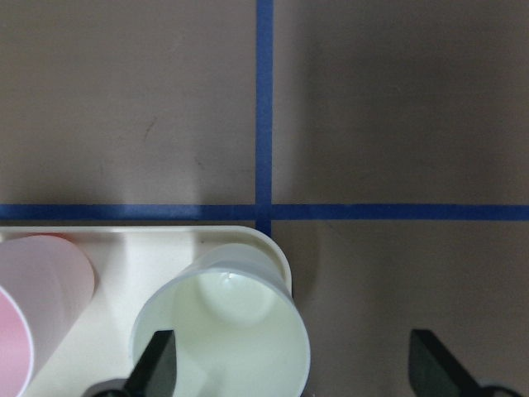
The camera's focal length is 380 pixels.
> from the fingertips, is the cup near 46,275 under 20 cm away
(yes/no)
yes
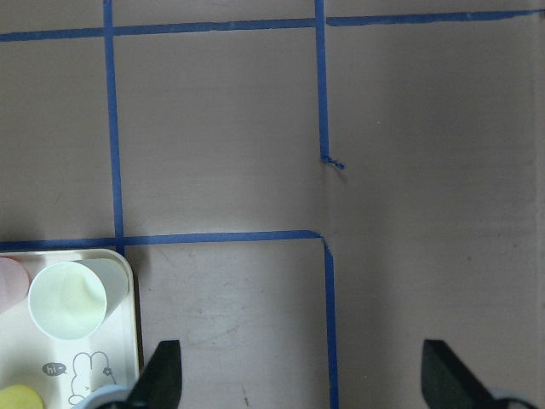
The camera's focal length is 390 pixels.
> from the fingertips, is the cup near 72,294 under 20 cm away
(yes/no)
no
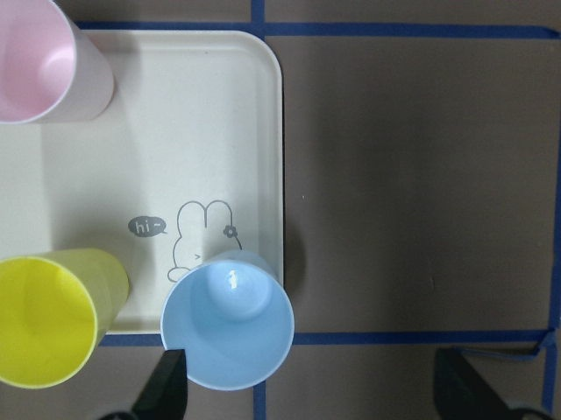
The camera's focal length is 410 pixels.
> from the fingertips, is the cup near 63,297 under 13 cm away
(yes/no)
no
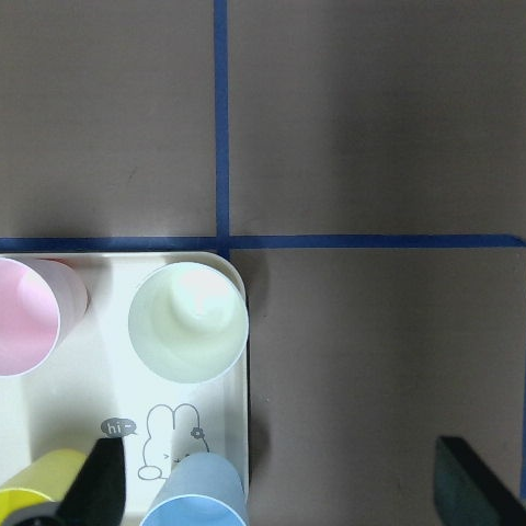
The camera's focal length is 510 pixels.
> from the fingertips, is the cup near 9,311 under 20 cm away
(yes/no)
no
